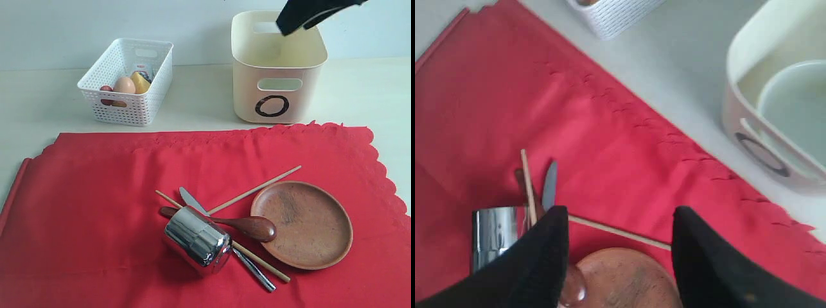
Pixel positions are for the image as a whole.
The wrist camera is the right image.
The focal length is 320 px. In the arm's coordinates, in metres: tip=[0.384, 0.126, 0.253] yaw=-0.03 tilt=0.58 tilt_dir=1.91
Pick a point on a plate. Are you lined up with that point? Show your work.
Plate: at (627, 282)
Where the gripper would land: (664, 207)
Error right in the image ≈ -0.042 m
Error up in the image ≈ -0.083 m
Image right, in the arm's axes = (cos(yaw), sin(yaw)) = (cos(-0.03), sin(-0.03)) = (1.000, -0.030)
Image up, in the arm's axes = (-sin(yaw), cos(yaw)) = (0.030, 1.000)
Move = error right × image right + error up × image up = -0.042 × (1.000, -0.030) + (-0.083) × (0.030, 1.000) = (-0.044, -0.082) m
Target = tip + move = (0.384, 0.126) + (-0.044, -0.082) = (0.340, 0.044) m
Distance to move = √((-0.044)² + (-0.082)²) = 0.093 m
Lined up (within 0.02 m)? 0.093 ≥ 0.02, so no
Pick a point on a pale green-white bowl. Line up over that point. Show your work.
Pale green-white bowl: at (797, 115)
Where the gripper would land: (664, 207)
Error right in the image ≈ 0.154 m
Error up in the image ≈ 0.109 m
Image right, in the arm's axes = (cos(yaw), sin(yaw)) = (cos(-0.03), sin(-0.03)) = (1.000, -0.030)
Image up, in the arm's axes = (-sin(yaw), cos(yaw)) = (0.030, 1.000)
Move = error right × image right + error up × image up = 0.154 × (1.000, -0.030) + 0.109 × (0.030, 1.000) = (0.157, 0.104) m
Target = tip + move = (0.384, 0.126) + (0.157, 0.104) = (0.541, 0.230) m
Distance to move = √(0.157² + 0.104²) = 0.188 m
Lined up before moving (within 0.02 m)? 0.188 ≥ 0.02, so no
